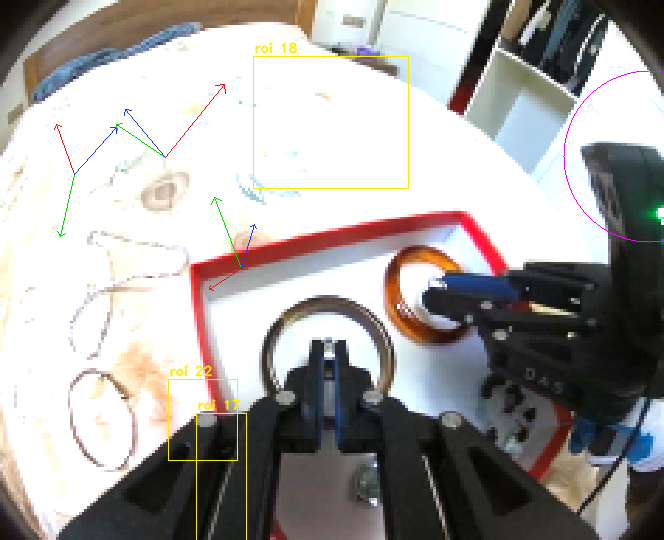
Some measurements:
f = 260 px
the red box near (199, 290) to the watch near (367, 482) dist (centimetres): 13.9
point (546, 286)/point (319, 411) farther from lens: point (546, 286)
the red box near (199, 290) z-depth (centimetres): 12.0
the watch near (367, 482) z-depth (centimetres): 10.7
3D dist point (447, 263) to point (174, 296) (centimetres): 20.0
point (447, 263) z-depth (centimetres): 18.6
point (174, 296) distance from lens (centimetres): 14.6
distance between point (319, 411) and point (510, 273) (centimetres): 14.3
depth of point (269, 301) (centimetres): 15.1
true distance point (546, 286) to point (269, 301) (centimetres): 17.7
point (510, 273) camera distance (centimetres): 13.6
